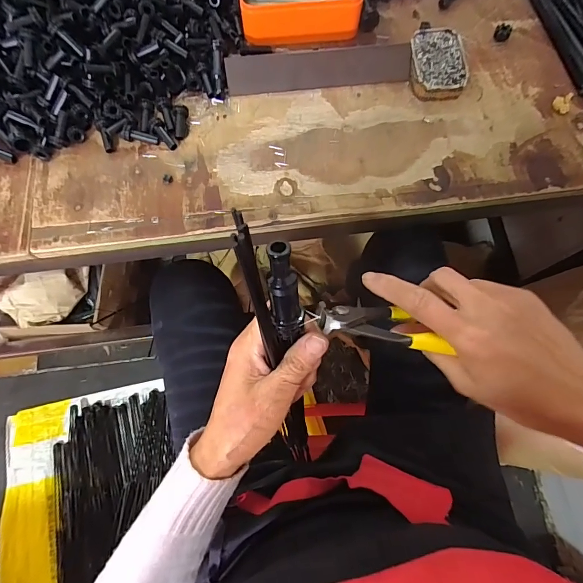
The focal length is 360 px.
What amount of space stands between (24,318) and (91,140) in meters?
0.626

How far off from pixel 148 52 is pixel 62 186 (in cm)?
17.9

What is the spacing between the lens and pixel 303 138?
421 millimetres

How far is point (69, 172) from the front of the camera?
0.406 meters

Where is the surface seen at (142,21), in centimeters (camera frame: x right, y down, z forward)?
(-17.1, -31.0, 41.5)

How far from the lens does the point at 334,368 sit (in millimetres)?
1059

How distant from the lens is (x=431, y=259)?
1.510 ft

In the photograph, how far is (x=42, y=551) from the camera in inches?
36.06

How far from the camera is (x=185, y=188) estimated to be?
40.2 centimetres

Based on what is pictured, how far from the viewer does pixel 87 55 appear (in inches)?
15.43

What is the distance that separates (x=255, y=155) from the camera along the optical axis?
0.416 meters

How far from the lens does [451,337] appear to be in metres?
0.229

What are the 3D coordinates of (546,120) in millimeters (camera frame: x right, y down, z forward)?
(293, -197, 416)

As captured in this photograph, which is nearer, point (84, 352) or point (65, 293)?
point (65, 293)

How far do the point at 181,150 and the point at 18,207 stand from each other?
0.609 feet

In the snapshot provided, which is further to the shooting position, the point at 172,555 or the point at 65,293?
the point at 65,293

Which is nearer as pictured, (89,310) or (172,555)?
(172,555)

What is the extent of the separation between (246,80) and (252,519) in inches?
19.77

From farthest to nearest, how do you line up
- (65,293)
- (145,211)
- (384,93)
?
(65,293)
(384,93)
(145,211)

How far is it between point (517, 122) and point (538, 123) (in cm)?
2.1

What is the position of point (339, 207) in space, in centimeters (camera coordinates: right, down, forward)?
(5.3, -9.2, 39.9)

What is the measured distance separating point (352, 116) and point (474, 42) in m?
0.187

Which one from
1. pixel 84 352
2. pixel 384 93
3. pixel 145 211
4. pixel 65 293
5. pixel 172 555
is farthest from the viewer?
pixel 84 352
